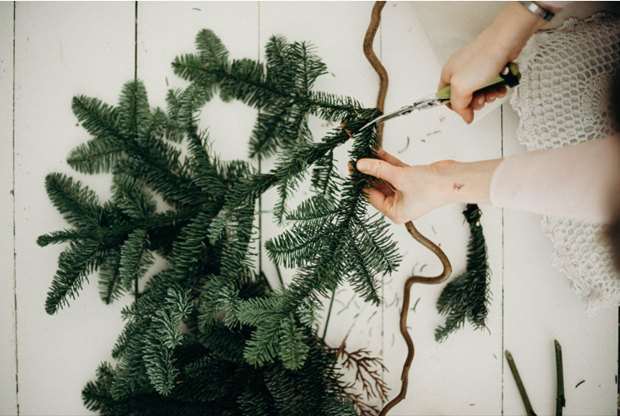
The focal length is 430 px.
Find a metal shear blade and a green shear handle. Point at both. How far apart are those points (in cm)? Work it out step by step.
Metal shear blade: pixel (407, 110), depth ~ 45.5 cm
Green shear handle: pixel (496, 82), depth ~ 44.8 cm
Gap in the image plane ~ 9.4 cm
Depth gap = 45.5 - 44.8 = 0.7 cm
Total distance = sqrt(gap in the image plane**2 + depth gap**2) = sqrt(9.4**2 + 0.7**2) = 9.4 cm
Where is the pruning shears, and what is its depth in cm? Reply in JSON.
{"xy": [445, 94], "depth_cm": 47.1}
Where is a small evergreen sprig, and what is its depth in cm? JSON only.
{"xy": [468, 284], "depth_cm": 61.2}
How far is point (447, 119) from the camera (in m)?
0.644
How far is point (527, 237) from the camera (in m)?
0.656
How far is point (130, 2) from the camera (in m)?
0.632
